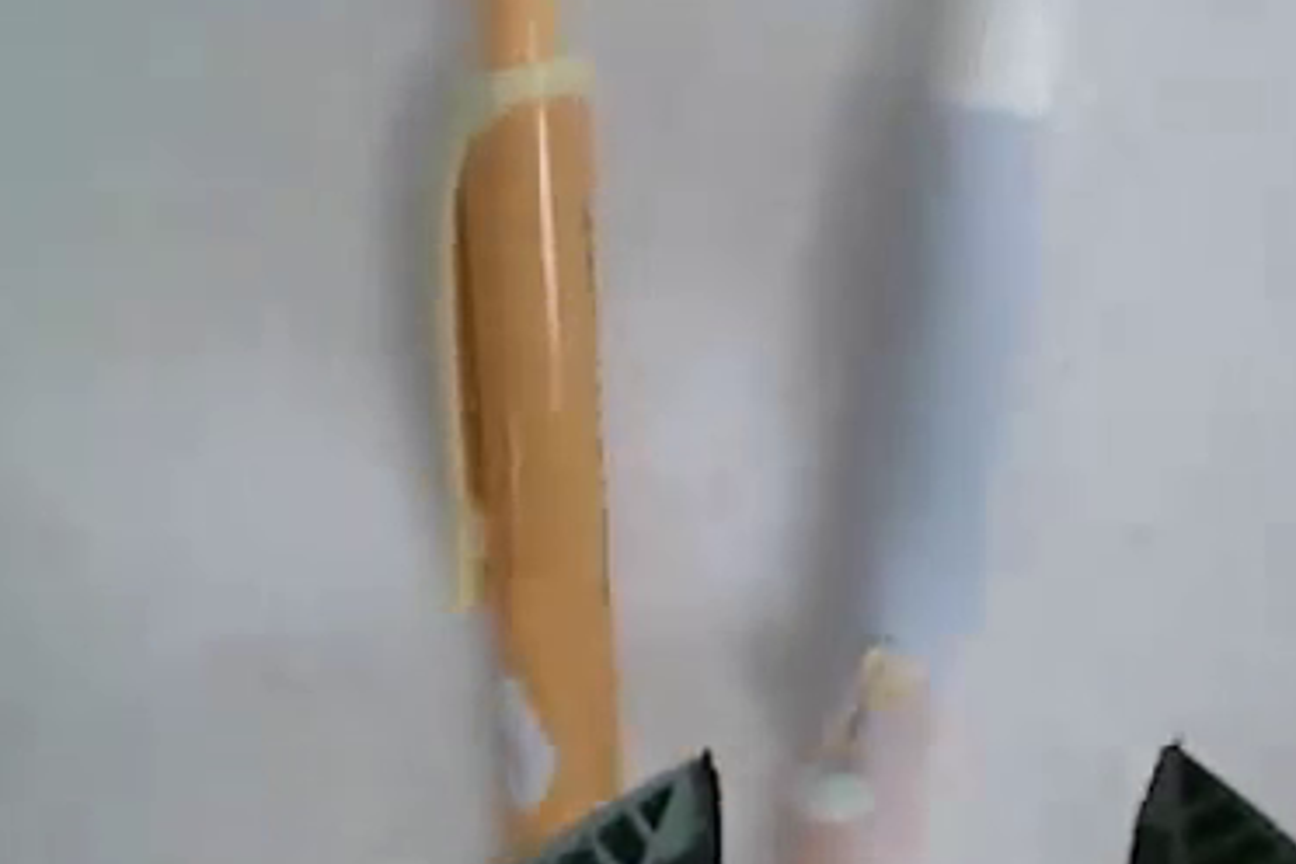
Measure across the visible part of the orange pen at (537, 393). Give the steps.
Actual span ≈ 1.6 cm
Edge pixels: (440, 398), (601, 390)
Apparent span = √((601 - 440)² + (398 - 390)²) = 161 px
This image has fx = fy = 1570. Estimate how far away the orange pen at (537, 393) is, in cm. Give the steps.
Depth = focal length · actual span / apparent span = 1570 · 1.6 / 161 = 15.6 cm
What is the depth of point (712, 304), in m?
0.152
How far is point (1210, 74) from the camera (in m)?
0.150
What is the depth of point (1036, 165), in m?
0.151
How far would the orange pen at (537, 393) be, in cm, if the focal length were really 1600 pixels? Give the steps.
Depth = focal length · actual span / apparent span = 1600 · 1.6 / 161 = 15.9 cm
